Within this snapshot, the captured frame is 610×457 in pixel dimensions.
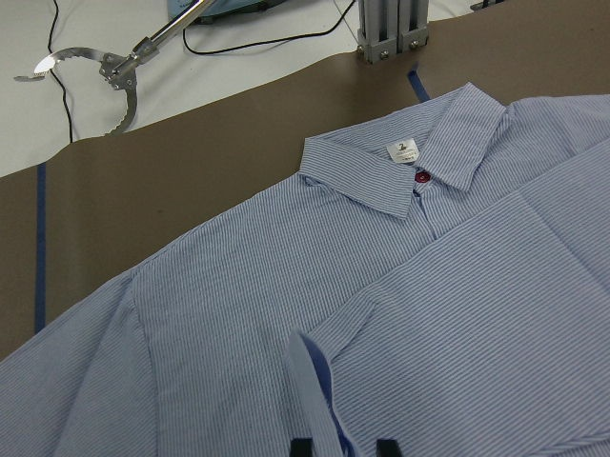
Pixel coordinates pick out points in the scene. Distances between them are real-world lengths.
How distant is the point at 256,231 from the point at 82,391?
187 millimetres

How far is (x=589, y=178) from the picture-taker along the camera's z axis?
36.1cm

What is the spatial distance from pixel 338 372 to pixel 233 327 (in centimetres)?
9.1

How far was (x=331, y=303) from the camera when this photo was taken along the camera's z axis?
34.6 cm

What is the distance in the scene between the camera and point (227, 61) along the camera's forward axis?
664 millimetres

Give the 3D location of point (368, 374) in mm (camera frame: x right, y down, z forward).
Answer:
(45, 106, 316)

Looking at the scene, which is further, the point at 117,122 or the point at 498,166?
the point at 117,122

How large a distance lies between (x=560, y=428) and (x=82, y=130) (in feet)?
2.179

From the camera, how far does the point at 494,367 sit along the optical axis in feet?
0.996

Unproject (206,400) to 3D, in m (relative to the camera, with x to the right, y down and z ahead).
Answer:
(-0.074, 0.128, 0.326)

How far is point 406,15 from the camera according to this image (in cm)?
42.5

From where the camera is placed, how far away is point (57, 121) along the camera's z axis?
65.9cm

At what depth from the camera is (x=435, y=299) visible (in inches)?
13.11

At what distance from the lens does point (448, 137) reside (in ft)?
1.288

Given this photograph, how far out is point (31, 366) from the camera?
1.186ft

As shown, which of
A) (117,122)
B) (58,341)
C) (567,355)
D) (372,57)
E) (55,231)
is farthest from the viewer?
(117,122)

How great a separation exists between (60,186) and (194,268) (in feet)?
0.625

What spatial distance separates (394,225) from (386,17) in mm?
206

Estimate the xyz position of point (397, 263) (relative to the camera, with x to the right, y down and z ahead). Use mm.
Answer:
(73, 29, 353)

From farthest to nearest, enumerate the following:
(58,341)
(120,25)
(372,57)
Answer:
(120,25)
(372,57)
(58,341)

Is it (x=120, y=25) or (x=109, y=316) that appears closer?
(x=109, y=316)

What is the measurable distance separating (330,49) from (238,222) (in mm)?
363

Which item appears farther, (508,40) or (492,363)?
(508,40)
